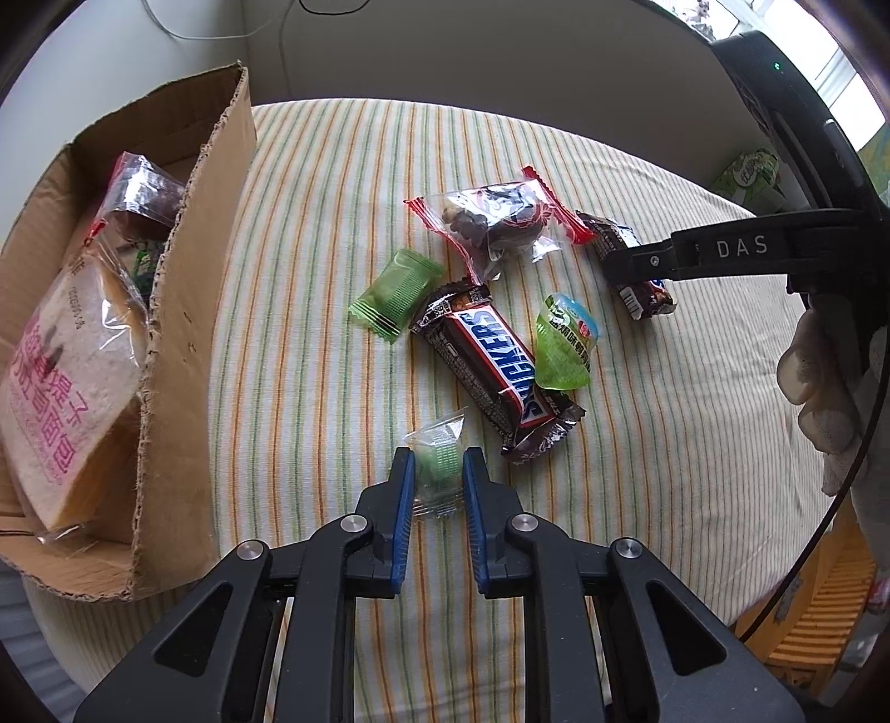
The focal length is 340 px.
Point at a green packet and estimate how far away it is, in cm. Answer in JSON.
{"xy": [398, 292], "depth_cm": 14.2}
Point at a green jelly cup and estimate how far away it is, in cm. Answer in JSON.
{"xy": [565, 345], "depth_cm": 13.3}
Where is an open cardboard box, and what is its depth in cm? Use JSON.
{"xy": [184, 312], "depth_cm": 8.8}
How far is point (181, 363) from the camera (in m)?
0.083
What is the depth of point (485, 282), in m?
0.151
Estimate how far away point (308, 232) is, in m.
0.150
